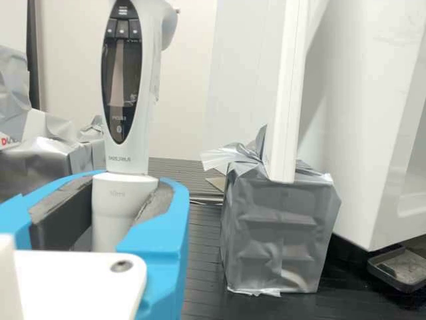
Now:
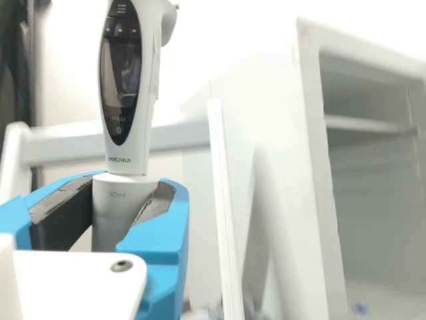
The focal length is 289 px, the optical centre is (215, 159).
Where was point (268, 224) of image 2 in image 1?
[334, 59]
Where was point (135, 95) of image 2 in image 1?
moved
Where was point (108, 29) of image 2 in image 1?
moved
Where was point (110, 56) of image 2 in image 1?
moved
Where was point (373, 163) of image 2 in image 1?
out of view
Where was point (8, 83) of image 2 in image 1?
out of view
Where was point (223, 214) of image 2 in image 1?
[297, 15]
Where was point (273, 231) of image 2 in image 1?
[339, 67]
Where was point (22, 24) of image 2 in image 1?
out of view
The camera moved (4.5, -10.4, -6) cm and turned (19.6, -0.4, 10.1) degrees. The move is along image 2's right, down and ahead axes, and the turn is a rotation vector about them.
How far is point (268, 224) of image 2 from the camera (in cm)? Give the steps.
In image 1: (334, 59)
Lens distortion: small
Corrected for the turn = (334, 59) rotated by (-19.6, 0.4, -10.1) degrees = (319, 143)
Parallax in y = 143 - 224 = -81 px
Pixels from centre = 143 - 159 = -16 px
Depth = (focal length * move down - pixels from centre * move ahead) / parallax = (289 * (-10.4) - (-16) * (-6)) / (-81) = (-3005.6 - 96) / (-81) = -3101.6 / (-81) = 38.3 cm
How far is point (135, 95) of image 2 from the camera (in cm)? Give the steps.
In image 1: it moved, so can't triangulate
Depth by eye ≈ 11.4 cm
